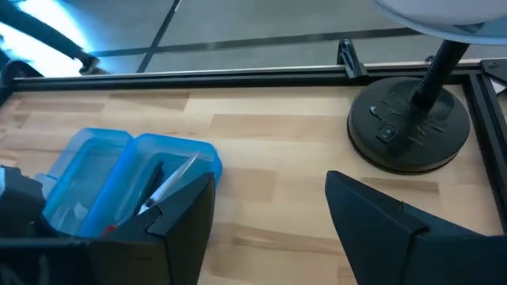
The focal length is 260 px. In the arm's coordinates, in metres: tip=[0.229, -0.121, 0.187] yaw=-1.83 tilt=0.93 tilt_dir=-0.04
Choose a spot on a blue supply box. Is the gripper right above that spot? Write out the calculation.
Blue supply box: pixel (122, 170)
Spot straight below the gripper: (314, 252)
Gap right in the picture ≈ -0.251 m
Gap up in the picture ≈ 0.111 m
Picture right, in the arm's axes = (cos(yaw), sin(yaw)) = (cos(-1.83), sin(-1.83)) = (-0.256, -0.967)
Picture up, in the arm's axes = (-sin(yaw), cos(yaw)) = (0.967, -0.256)
Move = gap right × picture right + gap up × picture up = -0.251 × (-0.256, -0.967) + 0.111 × (0.967, -0.256) = (0.172, 0.214) m
Goal = tip + move = (0.229, -0.121) + (0.172, 0.214) = (0.401, 0.093) m
Distance to move = √(0.172² + 0.214²) = 0.275 m
Lined up (within 0.02 m)? 0.275 ≥ 0.02, so no
